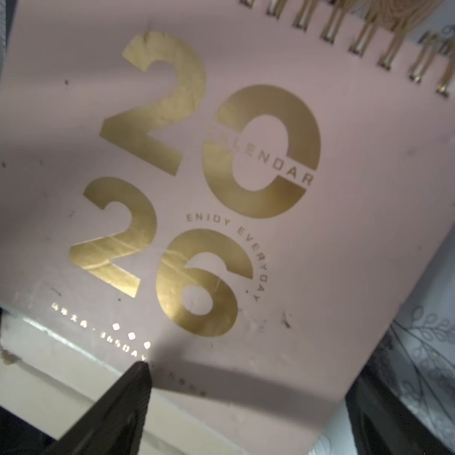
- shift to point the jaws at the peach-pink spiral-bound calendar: left by 0.2 centimeters; up by 7.2 centimeters
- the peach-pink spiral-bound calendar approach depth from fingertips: 1.1 centimeters
